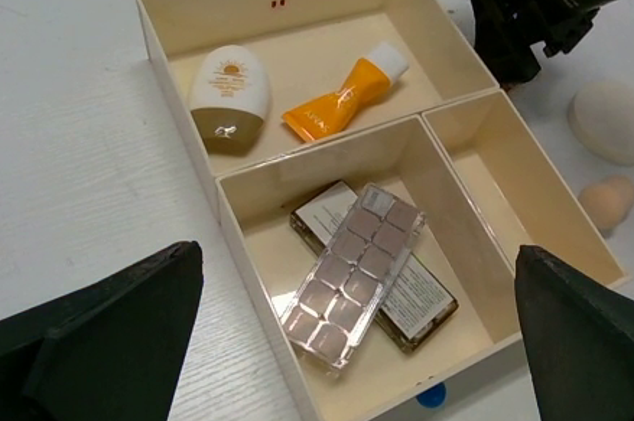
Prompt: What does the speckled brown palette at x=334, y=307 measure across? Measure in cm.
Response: Approx. 5.1 centimetres.

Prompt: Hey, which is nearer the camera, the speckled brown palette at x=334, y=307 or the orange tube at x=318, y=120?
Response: The speckled brown palette.

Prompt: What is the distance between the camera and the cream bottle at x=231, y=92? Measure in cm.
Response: Approx. 43.0 centimetres.

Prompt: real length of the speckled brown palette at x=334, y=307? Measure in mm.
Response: Approx. 126 millimetres.

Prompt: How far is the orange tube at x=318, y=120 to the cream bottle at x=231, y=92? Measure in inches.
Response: Approx. 2.7 inches.

